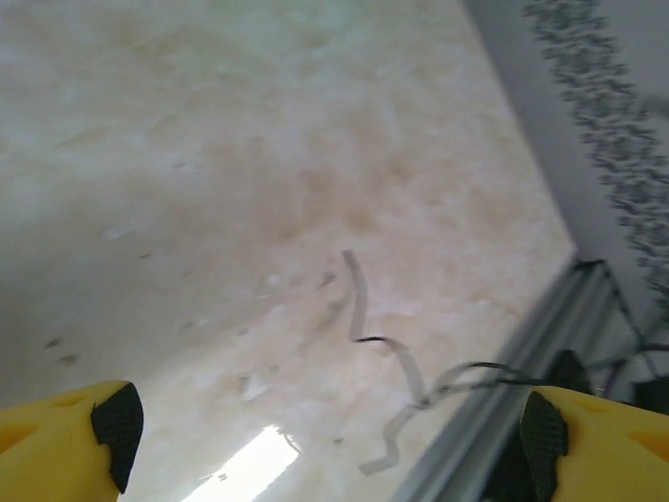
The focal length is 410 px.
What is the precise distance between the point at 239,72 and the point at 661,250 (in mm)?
554

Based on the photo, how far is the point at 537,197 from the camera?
480 millimetres

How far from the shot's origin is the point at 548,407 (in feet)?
0.273

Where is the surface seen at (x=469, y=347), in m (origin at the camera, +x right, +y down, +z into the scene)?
(0.111, 0.073, 0.321)

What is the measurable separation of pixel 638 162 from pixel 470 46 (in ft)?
0.824

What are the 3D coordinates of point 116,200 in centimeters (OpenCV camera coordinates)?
(-9.6, -2.5, 18.6)

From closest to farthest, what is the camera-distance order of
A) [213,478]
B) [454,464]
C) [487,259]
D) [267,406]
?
[213,478], [267,406], [454,464], [487,259]

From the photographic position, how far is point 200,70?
233 millimetres

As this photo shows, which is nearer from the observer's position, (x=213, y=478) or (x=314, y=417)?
(x=213, y=478)

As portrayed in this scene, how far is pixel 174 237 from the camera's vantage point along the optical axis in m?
0.199

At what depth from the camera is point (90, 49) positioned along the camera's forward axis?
19.7 centimetres

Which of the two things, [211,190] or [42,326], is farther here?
[211,190]

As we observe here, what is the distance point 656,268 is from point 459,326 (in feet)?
1.256

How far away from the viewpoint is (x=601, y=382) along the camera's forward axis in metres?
0.458

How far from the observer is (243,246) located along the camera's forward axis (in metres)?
0.221

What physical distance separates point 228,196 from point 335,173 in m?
0.085

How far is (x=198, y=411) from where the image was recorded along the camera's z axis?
0.603ft
